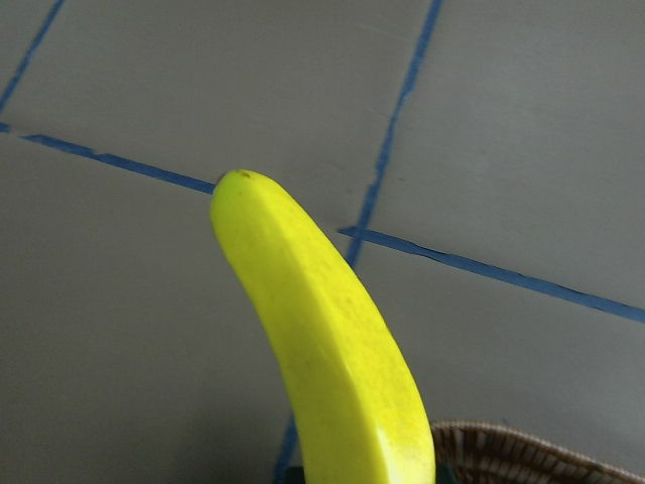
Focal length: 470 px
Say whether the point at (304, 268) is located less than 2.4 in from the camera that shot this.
no
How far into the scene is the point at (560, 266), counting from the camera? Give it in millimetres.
368 mm
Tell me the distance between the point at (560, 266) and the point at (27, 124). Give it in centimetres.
51.7 cm
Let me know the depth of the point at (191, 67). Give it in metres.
0.468 m
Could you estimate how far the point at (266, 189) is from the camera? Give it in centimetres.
16.3 cm
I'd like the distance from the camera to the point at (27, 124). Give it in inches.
18.5 in
